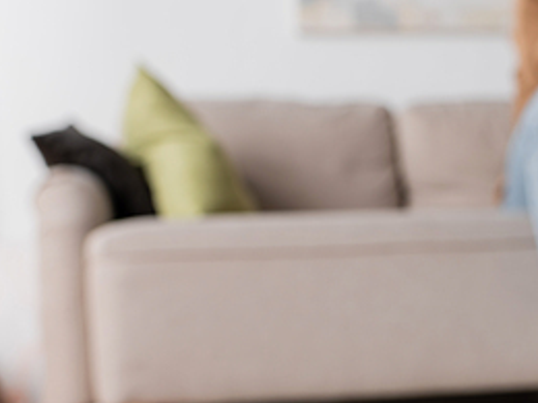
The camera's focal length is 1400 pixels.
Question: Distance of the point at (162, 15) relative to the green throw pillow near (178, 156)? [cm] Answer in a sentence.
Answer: As the crow flies, the green throw pillow near (178, 156) to the point at (162, 15) is 96.9 cm.

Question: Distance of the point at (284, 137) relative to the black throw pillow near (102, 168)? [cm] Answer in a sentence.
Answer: As the crow flies, the black throw pillow near (102, 168) to the point at (284, 137) is 69.9 cm.

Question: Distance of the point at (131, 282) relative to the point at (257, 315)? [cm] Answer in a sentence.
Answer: As the crow flies, the point at (257, 315) to the point at (131, 282) is 26.8 cm.

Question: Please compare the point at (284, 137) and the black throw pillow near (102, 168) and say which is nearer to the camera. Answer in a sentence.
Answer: Weighing the point at (284, 137) against the black throw pillow near (102, 168) for camera distance, the nearer is the black throw pillow near (102, 168).

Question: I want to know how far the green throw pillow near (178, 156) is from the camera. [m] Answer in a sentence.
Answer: From the lens, the green throw pillow near (178, 156) is about 3.166 m away.

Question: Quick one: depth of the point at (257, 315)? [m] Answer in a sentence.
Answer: The distance from the camera to the point at (257, 315) is 2.919 m.

